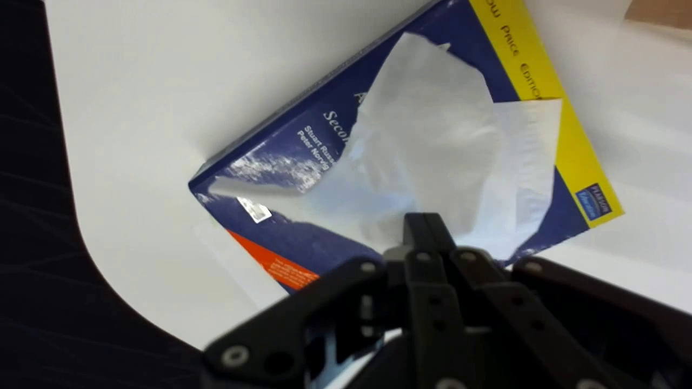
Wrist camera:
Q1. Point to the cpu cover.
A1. The camera can't see the cpu cover from here.

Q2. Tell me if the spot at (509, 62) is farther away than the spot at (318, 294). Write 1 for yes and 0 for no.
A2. 1

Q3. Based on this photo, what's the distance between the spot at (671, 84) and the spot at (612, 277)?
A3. approx. 6.7 in

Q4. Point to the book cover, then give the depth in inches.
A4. (330, 250), 11.4 in

